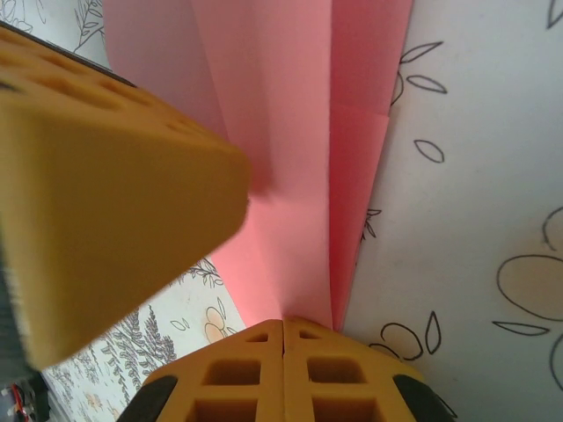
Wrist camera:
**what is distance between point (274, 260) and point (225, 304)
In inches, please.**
approx. 1.2 in

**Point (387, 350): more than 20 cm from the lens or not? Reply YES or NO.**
NO

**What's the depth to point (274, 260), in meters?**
approx. 0.089 m

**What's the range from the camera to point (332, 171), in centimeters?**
approx. 7.2 cm

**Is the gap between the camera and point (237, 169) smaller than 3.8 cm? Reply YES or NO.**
NO

